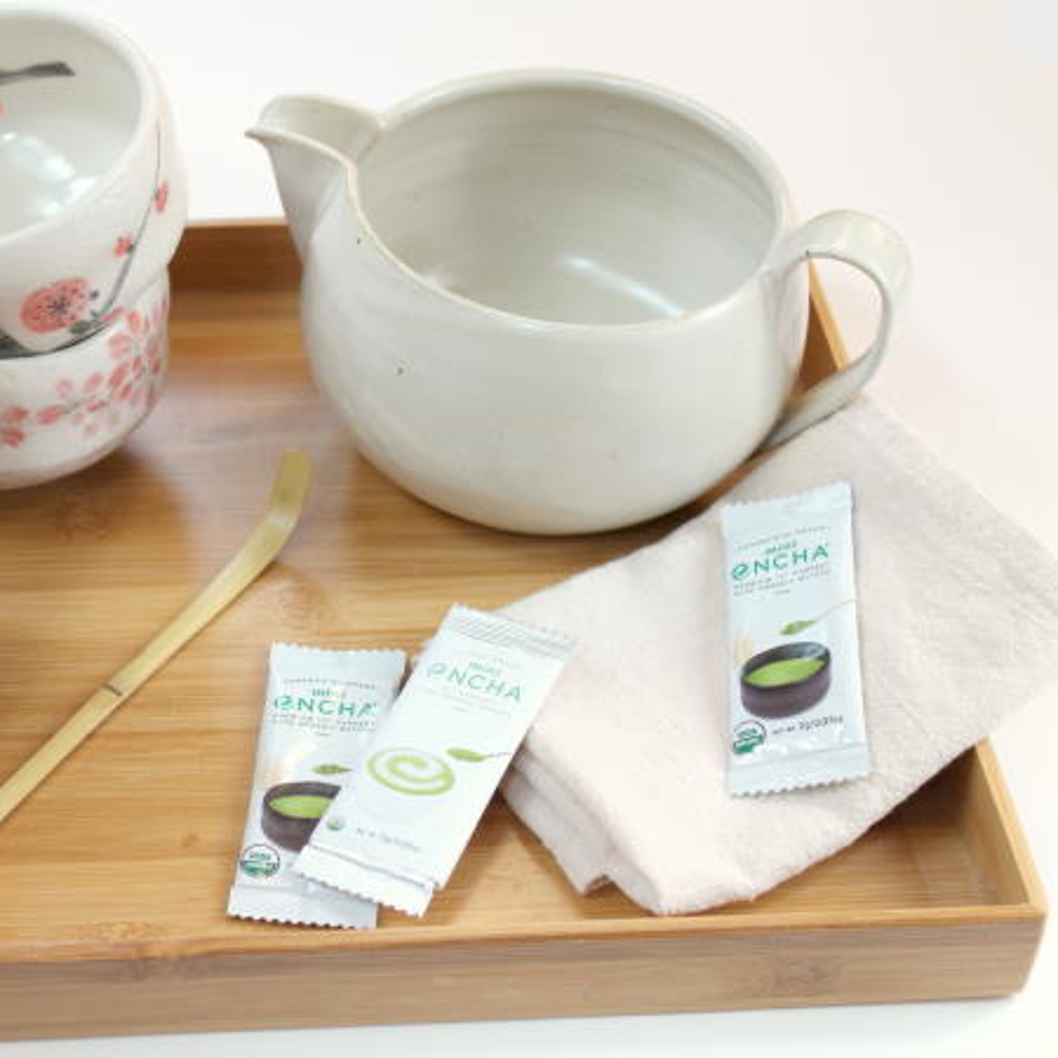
1. Where along the depth axis is the green and white sachet at (793, 643), counting from the camera? [centimetres] Tell me briefly.
It's 87.1 centimetres away.
2. how far is it the bamboo scoop at (104, 701) to the matcha packet at (436, 760)
[centimetres] Tell me briefly.
approx 8.8 centimetres
3. How much is the distance from the green and white sachet at (793, 643) to the cherry blossom pattern bowl at (38, 400)? [centimetres] Tell me briefly.
Close to 19.4 centimetres.
4. If I drew a straight line from pixel (57, 807) to pixel (579, 809), how long would it be? [centimetres] Tell me briefly.
Straight line: 12.5 centimetres.
